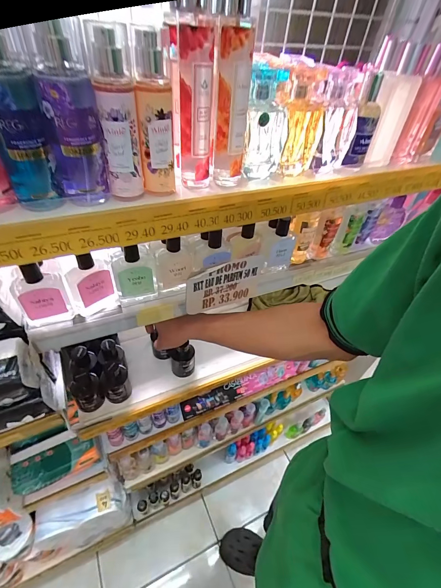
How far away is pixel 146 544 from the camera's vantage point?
3.427 ft

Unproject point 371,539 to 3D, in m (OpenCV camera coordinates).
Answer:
(0.138, 0.224, 0.269)

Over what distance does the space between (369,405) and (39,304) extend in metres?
0.425

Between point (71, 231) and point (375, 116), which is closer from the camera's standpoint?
point (71, 231)

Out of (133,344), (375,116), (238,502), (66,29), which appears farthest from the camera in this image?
(238,502)

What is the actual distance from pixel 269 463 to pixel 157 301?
107.5cm

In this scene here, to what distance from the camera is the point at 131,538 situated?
103.6 centimetres

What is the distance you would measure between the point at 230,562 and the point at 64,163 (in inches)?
49.80

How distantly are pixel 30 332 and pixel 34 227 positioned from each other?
19.7cm

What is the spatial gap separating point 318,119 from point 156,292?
33.6 centimetres

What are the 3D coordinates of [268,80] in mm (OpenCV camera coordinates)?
(54, -237, 327)

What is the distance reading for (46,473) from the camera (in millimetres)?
673

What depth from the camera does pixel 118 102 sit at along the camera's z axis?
0.871 feet

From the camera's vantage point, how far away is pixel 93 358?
0.604 m

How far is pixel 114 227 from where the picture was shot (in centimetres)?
29.4

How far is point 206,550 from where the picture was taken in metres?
1.024

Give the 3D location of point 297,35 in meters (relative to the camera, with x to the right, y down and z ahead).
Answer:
(0.167, -0.560, 0.637)

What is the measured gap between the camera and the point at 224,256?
46.1 centimetres

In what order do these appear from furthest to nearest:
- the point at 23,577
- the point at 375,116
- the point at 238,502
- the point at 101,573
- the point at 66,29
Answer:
1. the point at 238,502
2. the point at 101,573
3. the point at 23,577
4. the point at 375,116
5. the point at 66,29

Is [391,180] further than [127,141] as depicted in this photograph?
Yes

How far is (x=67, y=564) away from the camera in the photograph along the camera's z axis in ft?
3.037

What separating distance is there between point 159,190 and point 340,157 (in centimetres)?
26.8

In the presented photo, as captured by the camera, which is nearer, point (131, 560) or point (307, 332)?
point (307, 332)
